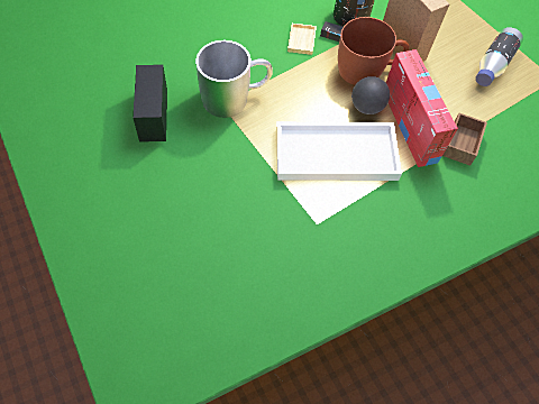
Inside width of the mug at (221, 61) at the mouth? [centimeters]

8.6 cm

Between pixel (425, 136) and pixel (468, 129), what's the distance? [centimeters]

13.8 cm

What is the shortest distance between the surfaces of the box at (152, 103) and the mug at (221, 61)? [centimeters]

6.0 cm

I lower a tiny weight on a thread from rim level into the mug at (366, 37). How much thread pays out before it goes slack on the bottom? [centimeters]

8.4 cm

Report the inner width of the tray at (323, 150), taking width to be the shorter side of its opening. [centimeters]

9.3 cm

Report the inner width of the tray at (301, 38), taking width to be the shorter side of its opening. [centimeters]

4.5 cm

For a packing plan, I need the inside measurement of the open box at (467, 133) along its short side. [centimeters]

4.3 cm

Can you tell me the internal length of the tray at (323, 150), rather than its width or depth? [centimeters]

19.2 cm

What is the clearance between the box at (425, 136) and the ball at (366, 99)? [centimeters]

0.8 cm

